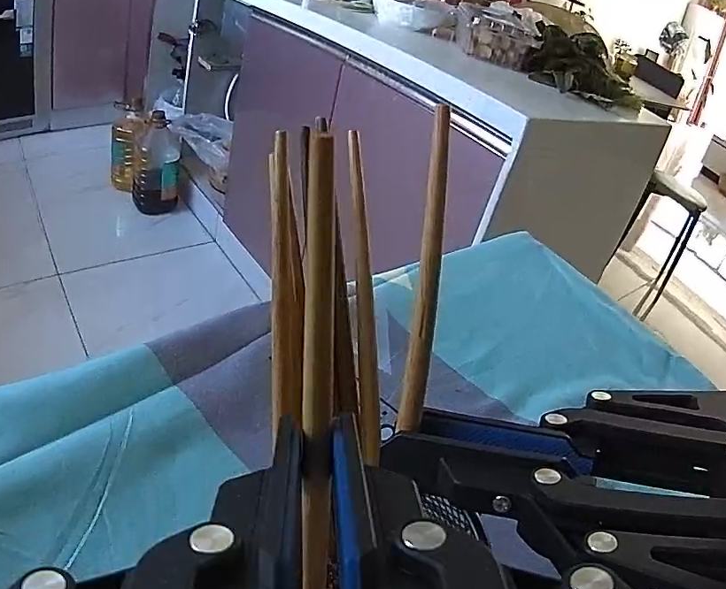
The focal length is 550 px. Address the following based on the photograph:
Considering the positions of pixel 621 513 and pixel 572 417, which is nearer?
pixel 621 513

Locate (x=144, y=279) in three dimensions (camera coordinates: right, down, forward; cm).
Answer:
(-61.3, -4.2, 145.7)

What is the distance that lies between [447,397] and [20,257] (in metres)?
1.478

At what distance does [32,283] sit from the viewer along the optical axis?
4.330 ft

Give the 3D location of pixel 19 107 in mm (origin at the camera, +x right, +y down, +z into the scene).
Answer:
(-1406, -786, 1844)

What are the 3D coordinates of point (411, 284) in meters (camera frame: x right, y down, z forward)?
(0.040, -0.008, 0.454)

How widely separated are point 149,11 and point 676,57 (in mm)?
4498

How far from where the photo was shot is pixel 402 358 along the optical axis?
0.382 metres

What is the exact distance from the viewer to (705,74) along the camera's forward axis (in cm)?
399.5

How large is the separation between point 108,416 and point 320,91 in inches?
35.58

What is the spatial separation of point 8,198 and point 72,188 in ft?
0.785

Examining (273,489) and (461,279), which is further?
(461,279)

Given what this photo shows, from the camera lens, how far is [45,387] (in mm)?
269

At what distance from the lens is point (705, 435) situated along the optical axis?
5.63 inches

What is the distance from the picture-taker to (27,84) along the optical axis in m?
1.808

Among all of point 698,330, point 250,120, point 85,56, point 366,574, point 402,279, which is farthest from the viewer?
point 698,330

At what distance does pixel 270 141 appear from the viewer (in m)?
1.262

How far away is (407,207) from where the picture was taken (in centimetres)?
91.0

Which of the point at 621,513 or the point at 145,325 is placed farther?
the point at 145,325

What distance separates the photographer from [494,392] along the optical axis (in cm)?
37.7

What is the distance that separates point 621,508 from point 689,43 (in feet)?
17.893

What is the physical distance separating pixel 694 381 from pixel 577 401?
0.160 m

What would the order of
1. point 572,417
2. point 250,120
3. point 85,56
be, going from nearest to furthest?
point 572,417 < point 250,120 < point 85,56
